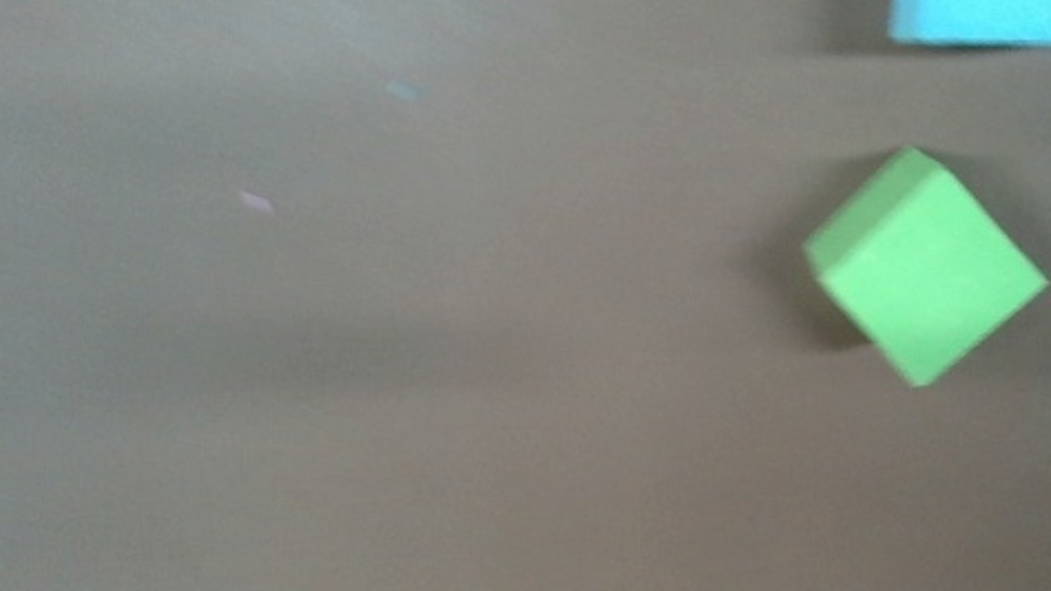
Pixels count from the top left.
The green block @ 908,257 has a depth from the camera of 12 inches.
